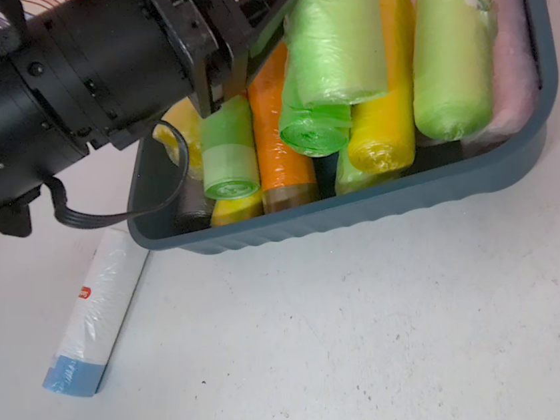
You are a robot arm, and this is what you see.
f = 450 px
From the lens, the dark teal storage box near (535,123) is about 22.4 centimeters away.
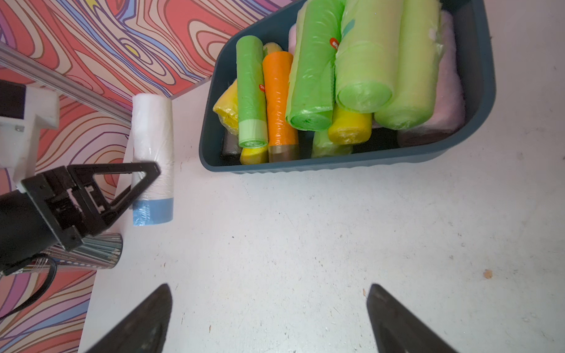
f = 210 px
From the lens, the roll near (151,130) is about 24.2 centimeters away.
